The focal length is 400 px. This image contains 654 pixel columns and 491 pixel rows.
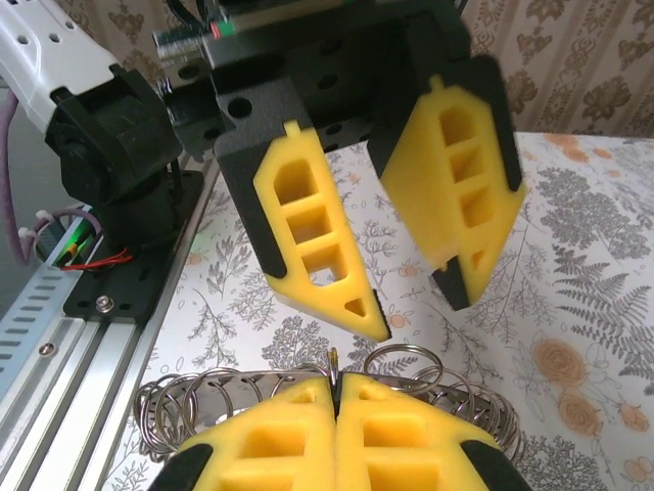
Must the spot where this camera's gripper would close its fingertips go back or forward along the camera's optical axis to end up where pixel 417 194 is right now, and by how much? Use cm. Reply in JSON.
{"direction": "forward", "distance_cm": 3.5}

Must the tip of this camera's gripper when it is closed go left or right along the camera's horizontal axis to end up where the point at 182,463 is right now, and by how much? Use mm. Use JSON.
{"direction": "left", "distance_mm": 23}

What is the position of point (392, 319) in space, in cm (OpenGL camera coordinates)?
(5.3, -6.3, -33.7)

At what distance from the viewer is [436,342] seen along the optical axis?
0.32 meters

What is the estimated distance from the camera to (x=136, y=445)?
262 mm

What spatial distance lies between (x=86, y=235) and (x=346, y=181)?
28.3cm

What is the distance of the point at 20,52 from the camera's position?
25.3cm

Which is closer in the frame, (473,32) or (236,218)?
(236,218)

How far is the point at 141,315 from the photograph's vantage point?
323mm

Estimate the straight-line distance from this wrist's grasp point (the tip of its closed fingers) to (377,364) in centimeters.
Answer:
22.4

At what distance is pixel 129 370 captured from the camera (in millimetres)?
299

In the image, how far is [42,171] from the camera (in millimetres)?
461

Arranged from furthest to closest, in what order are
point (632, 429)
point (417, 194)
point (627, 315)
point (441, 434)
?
1. point (627, 315)
2. point (632, 429)
3. point (417, 194)
4. point (441, 434)

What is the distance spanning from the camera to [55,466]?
0.827 feet

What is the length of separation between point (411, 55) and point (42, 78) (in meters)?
0.26

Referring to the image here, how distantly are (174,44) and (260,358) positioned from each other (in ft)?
0.81

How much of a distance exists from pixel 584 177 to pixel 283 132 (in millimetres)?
509

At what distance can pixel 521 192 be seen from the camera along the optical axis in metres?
0.12

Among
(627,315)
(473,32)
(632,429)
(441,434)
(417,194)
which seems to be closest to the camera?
(441,434)

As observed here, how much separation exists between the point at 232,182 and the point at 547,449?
0.28 m

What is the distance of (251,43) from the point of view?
0.10 metres

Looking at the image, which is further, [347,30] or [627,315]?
[627,315]

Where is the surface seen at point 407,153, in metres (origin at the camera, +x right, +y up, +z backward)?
(0.025, 0.029, -0.128)

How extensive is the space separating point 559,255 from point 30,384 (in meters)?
0.47

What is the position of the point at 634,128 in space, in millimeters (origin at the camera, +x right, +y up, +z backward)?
(490, 188, -636)

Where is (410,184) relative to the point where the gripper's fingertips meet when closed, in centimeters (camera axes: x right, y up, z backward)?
(2.5, 5.6, -3.9)

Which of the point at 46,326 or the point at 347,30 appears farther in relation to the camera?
the point at 46,326
